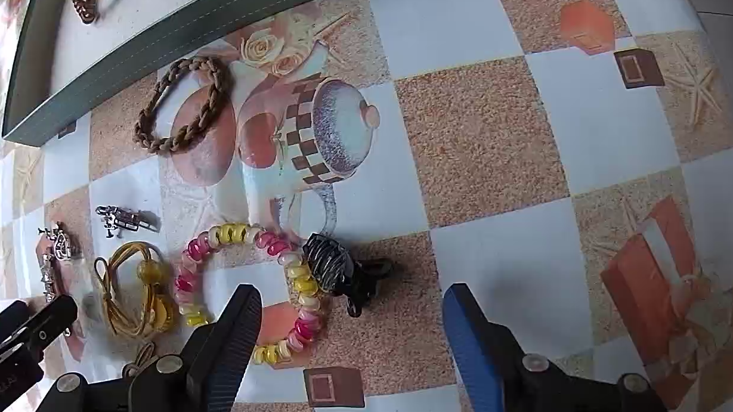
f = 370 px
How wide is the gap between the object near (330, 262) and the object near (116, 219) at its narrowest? 87 mm
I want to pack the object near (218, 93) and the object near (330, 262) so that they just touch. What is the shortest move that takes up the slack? 77 mm
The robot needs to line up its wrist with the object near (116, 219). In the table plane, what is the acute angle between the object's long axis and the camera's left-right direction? 2 deg
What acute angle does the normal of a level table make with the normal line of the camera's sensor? 11 deg
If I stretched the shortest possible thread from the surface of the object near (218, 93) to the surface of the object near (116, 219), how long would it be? 33 mm
